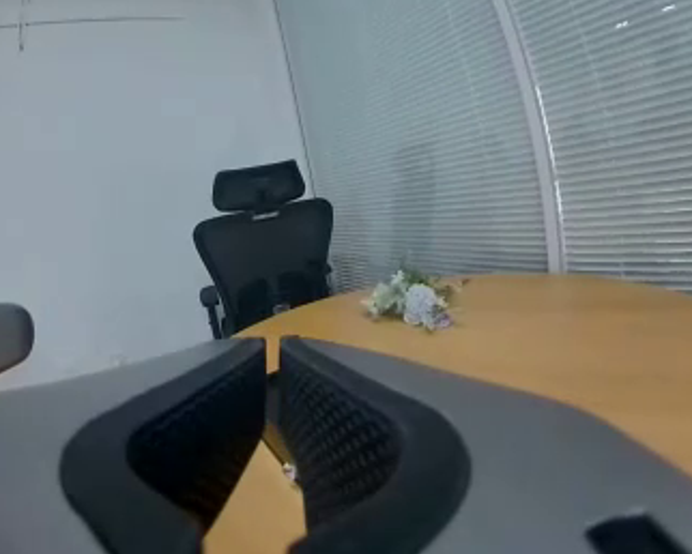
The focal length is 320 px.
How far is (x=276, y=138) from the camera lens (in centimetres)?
168.4

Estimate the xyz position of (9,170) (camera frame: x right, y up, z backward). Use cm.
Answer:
(-149.3, 37.5, -91.9)

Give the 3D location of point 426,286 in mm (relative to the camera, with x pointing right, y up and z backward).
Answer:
(165, -22, -692)

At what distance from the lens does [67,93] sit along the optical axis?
0.999m

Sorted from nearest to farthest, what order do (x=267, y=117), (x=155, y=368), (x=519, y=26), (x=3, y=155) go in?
(x=155, y=368) < (x=519, y=26) < (x=3, y=155) < (x=267, y=117)

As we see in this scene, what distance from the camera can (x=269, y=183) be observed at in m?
1.028

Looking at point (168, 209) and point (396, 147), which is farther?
point (168, 209)

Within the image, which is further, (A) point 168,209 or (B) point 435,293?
(A) point 168,209

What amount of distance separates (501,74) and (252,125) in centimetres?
131.0

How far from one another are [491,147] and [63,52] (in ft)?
6.295

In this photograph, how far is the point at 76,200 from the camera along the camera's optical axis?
44.96 inches

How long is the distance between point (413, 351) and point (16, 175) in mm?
1696

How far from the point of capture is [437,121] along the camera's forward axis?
0.992 meters

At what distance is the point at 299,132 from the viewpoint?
1552mm

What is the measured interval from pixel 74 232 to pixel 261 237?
3.049 ft

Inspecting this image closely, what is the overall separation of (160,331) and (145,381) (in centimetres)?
167.8

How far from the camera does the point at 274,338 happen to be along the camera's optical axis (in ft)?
2.403

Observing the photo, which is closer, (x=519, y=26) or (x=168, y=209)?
(x=519, y=26)

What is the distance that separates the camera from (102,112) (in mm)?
1125

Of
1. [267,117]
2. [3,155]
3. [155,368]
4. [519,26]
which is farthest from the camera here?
[267,117]

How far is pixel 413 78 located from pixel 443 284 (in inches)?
27.39

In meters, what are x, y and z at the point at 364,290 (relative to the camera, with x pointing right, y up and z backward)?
(0.053, -0.040, -0.967)

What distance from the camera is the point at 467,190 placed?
1.009 metres
